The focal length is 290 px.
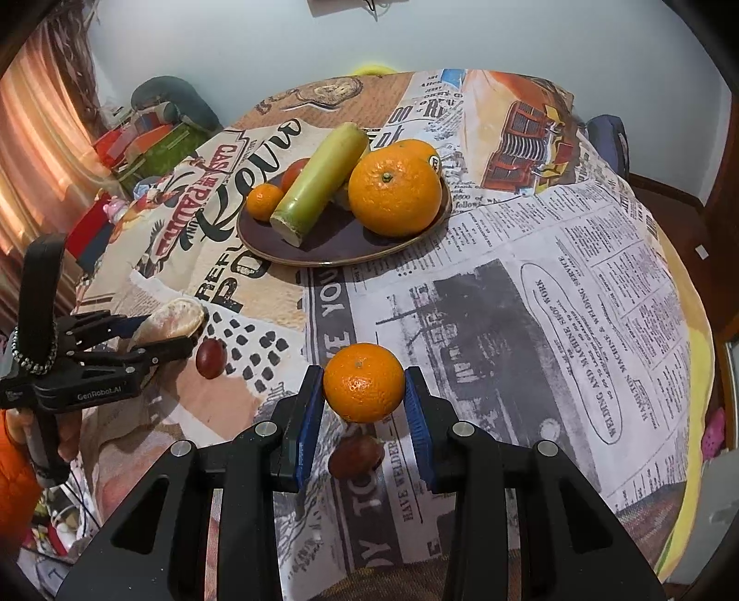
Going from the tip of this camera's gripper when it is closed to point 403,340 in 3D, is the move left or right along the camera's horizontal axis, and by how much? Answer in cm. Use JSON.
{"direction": "right", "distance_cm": 2.4}

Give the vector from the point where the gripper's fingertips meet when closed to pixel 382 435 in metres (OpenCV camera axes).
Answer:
(0.010, 0.032, 0.012)

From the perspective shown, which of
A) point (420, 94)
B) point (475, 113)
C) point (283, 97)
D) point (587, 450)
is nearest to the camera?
point (587, 450)

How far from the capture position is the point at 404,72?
0.45m

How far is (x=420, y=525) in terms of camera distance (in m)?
0.11

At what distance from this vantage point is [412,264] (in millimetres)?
199

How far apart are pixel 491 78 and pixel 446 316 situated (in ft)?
1.55

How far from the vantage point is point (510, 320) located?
0.16 metres

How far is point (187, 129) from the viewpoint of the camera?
1.13m

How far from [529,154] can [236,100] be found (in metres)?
1.50

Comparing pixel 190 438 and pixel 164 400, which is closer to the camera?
pixel 190 438

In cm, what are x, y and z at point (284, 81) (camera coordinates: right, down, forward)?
(-36.6, -107.5, 101.8)

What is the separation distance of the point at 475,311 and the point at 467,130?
26.3 cm

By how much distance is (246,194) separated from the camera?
0.32 metres

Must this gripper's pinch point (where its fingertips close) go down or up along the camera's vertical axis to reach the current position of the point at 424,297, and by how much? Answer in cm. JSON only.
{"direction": "up", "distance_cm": 4.2}

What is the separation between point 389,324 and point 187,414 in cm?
15.1

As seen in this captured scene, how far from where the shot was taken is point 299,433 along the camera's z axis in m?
0.07

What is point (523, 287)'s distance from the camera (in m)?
0.17

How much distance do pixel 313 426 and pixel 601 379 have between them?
0.16 m

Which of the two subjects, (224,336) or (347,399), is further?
(224,336)

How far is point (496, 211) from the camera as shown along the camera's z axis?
21.0 centimetres

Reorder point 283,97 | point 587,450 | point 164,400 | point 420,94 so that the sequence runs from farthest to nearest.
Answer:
point 283,97
point 420,94
point 164,400
point 587,450

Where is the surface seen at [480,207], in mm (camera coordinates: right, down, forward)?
(100, -83, 216)

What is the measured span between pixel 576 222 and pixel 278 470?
10.38 inches

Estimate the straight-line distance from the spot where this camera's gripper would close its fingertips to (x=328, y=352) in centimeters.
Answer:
4.8

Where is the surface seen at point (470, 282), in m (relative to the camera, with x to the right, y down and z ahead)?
(0.074, -0.016, 0.182)

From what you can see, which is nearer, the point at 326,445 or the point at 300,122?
the point at 326,445
